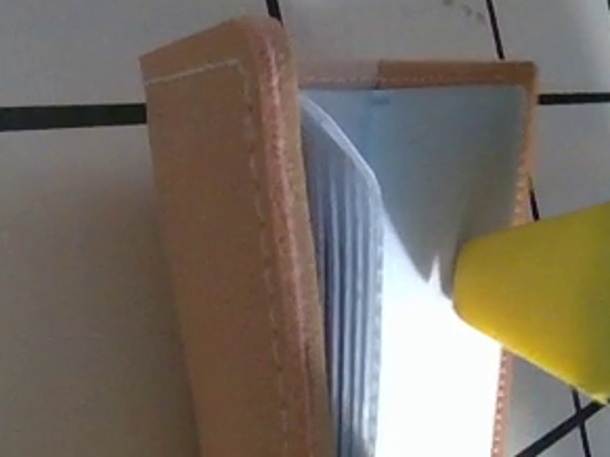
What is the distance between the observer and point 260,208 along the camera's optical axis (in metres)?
0.074

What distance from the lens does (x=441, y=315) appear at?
161 mm

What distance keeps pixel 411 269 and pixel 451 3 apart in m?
0.120

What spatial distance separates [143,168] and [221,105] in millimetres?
72

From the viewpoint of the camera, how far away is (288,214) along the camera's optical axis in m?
0.072

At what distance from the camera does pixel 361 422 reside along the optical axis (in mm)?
78

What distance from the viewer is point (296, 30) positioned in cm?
18.8

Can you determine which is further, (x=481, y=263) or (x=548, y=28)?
(x=548, y=28)

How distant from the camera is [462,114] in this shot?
0.148 metres

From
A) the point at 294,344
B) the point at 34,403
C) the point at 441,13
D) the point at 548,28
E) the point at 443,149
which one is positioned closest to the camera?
the point at 294,344

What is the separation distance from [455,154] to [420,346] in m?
0.037

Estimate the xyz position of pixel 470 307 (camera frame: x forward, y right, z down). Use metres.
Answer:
(0.158, 0.032, 0.015)

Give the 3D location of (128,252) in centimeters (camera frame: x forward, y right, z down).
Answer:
(14.4, -3.1, 0.4)

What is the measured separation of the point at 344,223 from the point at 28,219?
7.1 centimetres

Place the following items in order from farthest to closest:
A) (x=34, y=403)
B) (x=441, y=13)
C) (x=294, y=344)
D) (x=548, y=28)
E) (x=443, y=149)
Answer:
(x=548, y=28) > (x=441, y=13) > (x=443, y=149) > (x=34, y=403) > (x=294, y=344)

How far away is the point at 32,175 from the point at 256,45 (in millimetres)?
73

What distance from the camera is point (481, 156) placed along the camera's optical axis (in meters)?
0.157

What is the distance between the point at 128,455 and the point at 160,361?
0.017 m

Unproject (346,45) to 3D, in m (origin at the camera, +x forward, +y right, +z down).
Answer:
(0.201, 0.010, -0.044)

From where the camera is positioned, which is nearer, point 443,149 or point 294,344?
point 294,344

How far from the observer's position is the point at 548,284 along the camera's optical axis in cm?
14.3

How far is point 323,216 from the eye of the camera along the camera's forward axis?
7.7 centimetres
